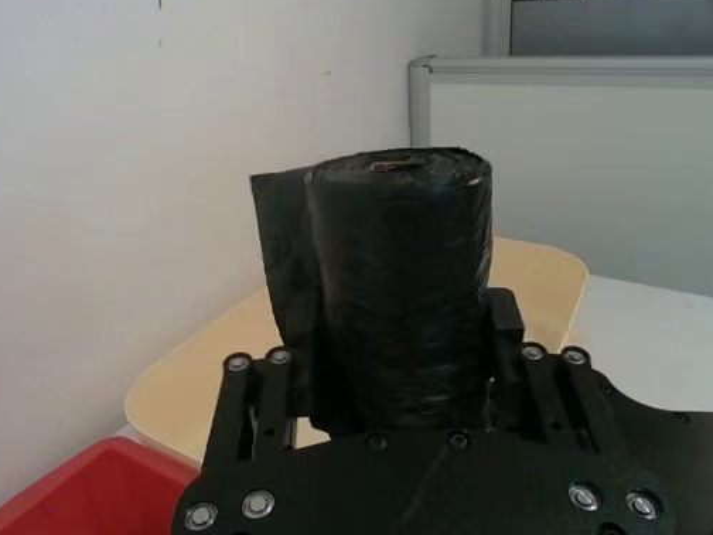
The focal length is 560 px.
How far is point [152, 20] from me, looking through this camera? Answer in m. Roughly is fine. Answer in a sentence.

The estimated depth of point [152, 20] from the camera is 0.39m.

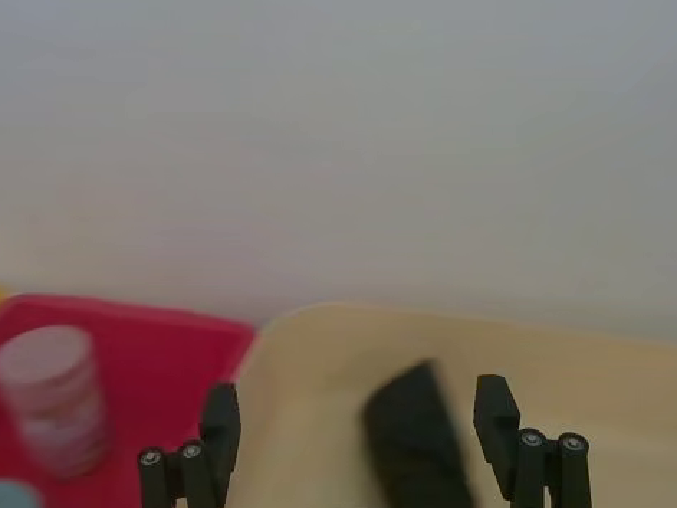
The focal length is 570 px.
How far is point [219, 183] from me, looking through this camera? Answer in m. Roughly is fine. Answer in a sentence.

The estimated depth of point [219, 183] from the camera is 0.42m.

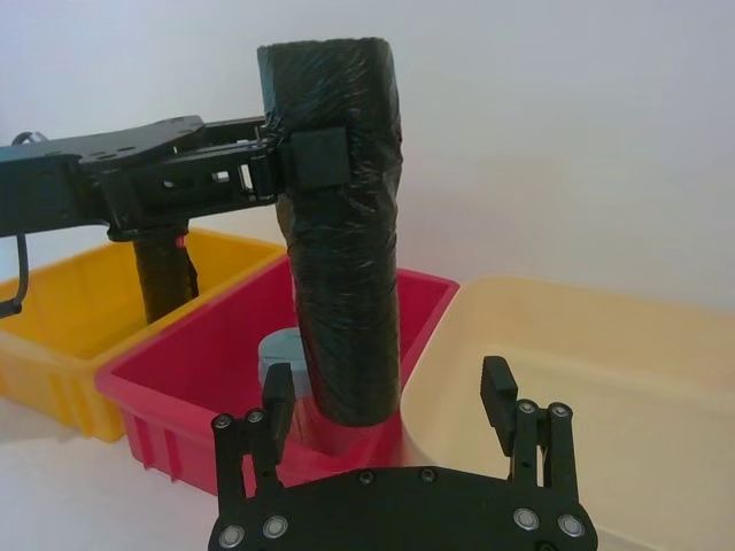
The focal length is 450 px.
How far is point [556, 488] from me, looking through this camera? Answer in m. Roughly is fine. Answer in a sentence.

The estimated depth of point [556, 488] from the camera is 0.12m.

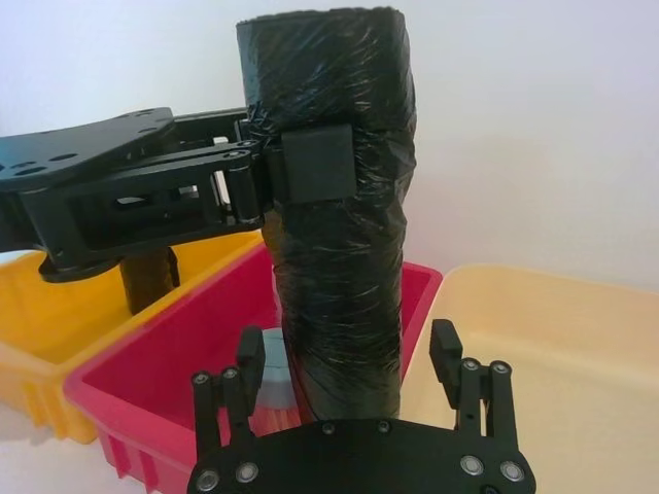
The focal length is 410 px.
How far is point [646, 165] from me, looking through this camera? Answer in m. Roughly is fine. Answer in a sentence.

The estimated depth of point [646, 165] from the camera is 0.35m.

